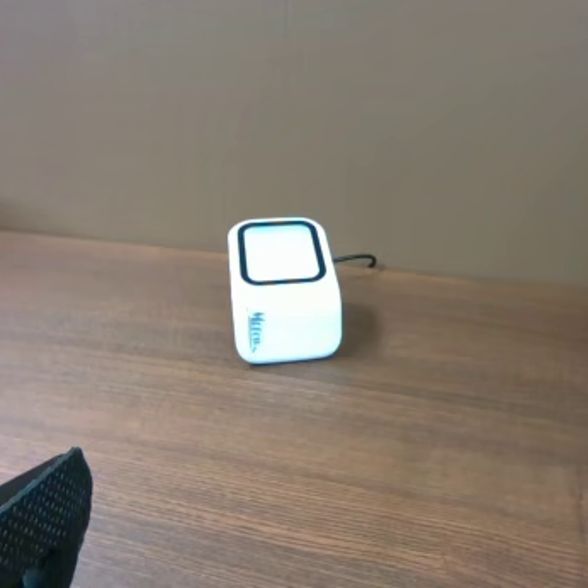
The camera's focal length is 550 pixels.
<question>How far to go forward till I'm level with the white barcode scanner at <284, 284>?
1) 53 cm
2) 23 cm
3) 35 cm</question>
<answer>3</answer>
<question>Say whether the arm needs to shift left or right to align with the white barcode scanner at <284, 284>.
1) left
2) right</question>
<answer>1</answer>
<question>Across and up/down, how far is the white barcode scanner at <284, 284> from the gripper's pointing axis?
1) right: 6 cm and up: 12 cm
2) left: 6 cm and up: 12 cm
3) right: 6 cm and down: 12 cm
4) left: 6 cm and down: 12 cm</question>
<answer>4</answer>
